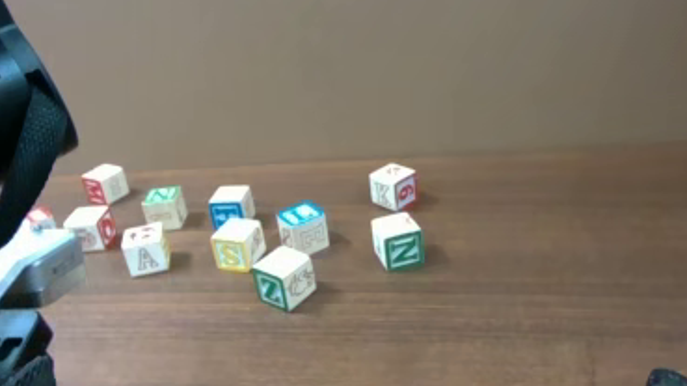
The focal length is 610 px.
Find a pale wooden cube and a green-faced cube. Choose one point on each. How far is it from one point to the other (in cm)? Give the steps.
Pale wooden cube: pixel (239, 245), depth ≈ 46.3 cm
Green-faced cube: pixel (164, 207), depth ≈ 54.0 cm
Difference in the image plane ≈ 8.4 cm
Depth difference = 54.0 - 46.3 = 7.7 cm
Total distance = √(difference in the image plane² + depth difference²) = √(8.4² + 7.7²) = 11.4 cm
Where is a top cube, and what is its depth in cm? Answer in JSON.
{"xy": [393, 179], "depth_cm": 52.2}
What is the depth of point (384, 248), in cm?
44.5
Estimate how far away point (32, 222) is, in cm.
52.1
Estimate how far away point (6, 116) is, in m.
0.192
